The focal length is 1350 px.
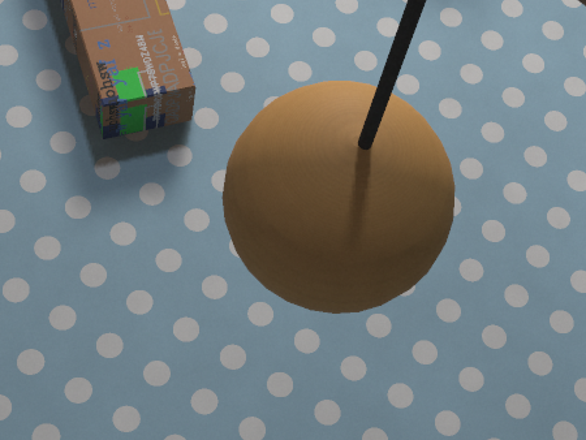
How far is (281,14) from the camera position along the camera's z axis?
0.783 metres

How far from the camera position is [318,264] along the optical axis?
36.2cm

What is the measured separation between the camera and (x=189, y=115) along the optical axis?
73.9 cm

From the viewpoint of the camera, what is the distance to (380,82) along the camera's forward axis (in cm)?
32.9

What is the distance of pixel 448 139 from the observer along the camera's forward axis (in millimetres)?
762

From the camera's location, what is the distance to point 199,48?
30.17 inches

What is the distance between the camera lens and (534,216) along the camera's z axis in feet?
2.452

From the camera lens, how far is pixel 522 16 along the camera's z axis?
0.805 m
